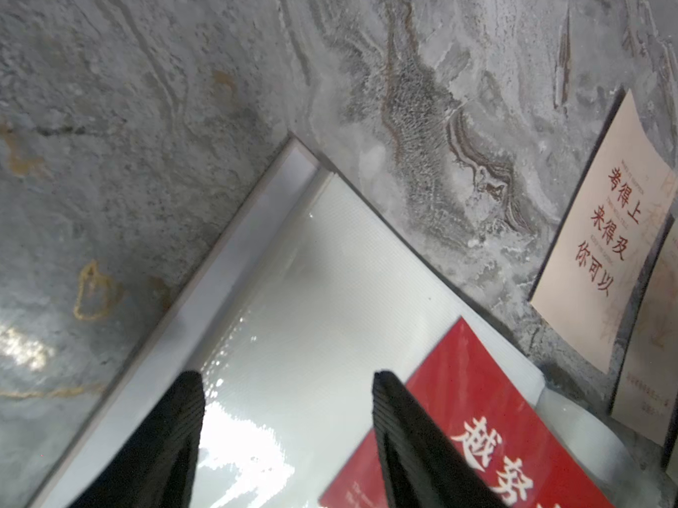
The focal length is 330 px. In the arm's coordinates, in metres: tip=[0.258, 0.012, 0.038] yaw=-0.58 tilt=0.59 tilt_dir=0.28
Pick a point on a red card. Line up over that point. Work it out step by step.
Red card: pixel (483, 418)
Spot straight below the gripper: (265, 358)
Gap right in the picture ≈ 0.102 m
Gap up in the picture ≈ -0.042 m
Picture right, in the arm's axes = (cos(yaw), sin(yaw)) = (cos(-0.58), sin(-0.58)) = (0.836, -0.548)
Picture up, in the arm's axes = (-sin(yaw), cos(yaw)) = (0.548, 0.836)
Move = gap right × picture right + gap up × picture up = 0.102 × (0.836, -0.548) + (-0.042) × (0.548, 0.836) = (0.062, -0.091) m
New position = tip + move = (0.258, 0.012) + (0.062, -0.091) = (0.320, -0.079) m
Length of the move = √(0.062² + (-0.091)²) = 0.110 m
Lined up before moving (within 0.02 m)? 0.110 ≥ 0.02, so no
